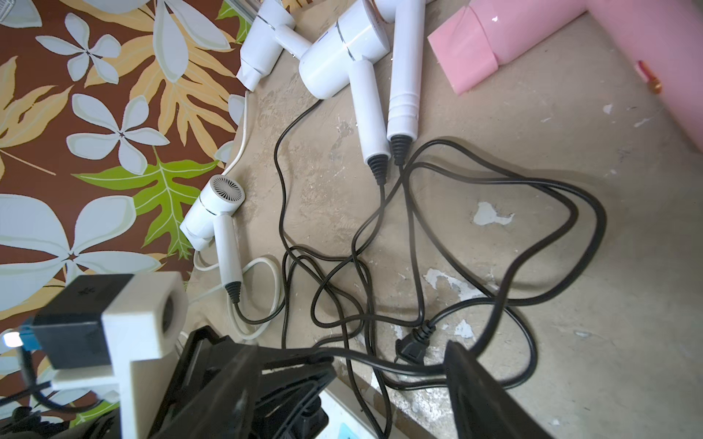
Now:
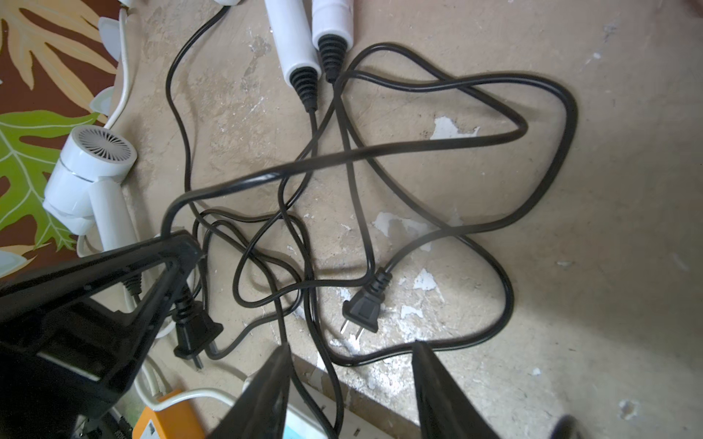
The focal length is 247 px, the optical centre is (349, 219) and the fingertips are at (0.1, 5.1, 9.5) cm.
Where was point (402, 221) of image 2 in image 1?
[448, 278]
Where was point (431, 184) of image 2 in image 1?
[472, 252]
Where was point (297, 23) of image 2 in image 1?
[376, 124]
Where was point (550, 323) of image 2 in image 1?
[569, 382]
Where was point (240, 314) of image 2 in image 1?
[312, 332]
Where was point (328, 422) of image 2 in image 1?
[380, 429]
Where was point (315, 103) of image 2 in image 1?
[384, 179]
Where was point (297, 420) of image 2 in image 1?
[355, 423]
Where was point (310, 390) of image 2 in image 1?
[366, 402]
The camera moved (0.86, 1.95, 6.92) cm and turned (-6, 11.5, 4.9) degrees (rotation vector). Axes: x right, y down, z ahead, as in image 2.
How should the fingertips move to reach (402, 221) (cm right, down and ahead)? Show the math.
In image 1: (448, 278)
Lens distortion: small, but non-square pixels can throw off triangulation
Depth ≈ 18.2 cm
Right of the camera = (x − centre x) × depth / focal length = (402 − 349) × 18.2 / 247 = 3.9 cm
Down from the camera = (y − centre y) × depth / focal length = (221 − 219) × 18.2 / 247 = 0.1 cm
Offset = (right, down, depth) − fingertips = (3.9, 0.1, 18.2) − (0.1, 5.1, 9.5) = (3.8, -5.0, 8.7) cm
Between the fingers? no
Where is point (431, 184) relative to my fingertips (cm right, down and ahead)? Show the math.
In image 1: (472, 252)
Lens distortion: small, but non-square pixels can throw off triangulation
Depth ≈ 17.6 cm
Right of the camera ≈ 5.8 cm
Down from the camera ≈ -2.3 cm
Offset = (right, down, depth) − fingertips = (5.8, -2.3, 17.6) − (0.1, 5.1, 9.5) = (5.7, -7.4, 8.1) cm
Between the fingers? no
